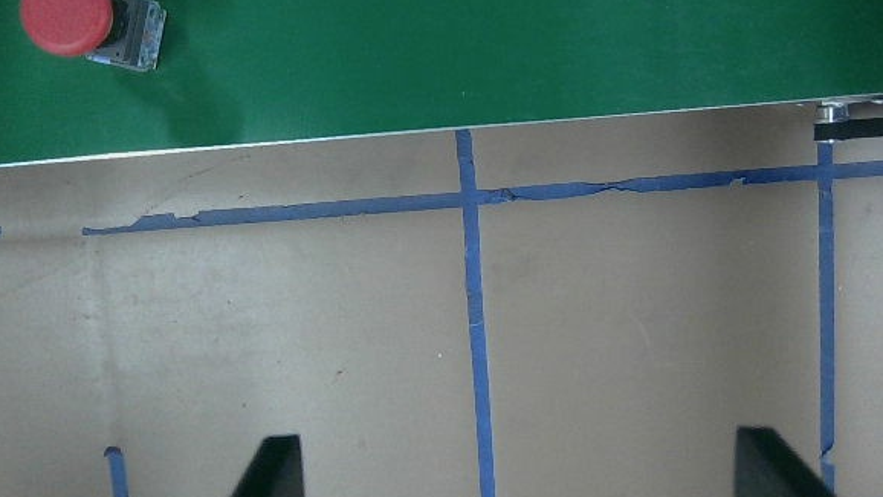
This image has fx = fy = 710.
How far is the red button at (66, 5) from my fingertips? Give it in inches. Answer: ~11.3 inches
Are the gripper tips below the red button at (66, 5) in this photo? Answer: yes
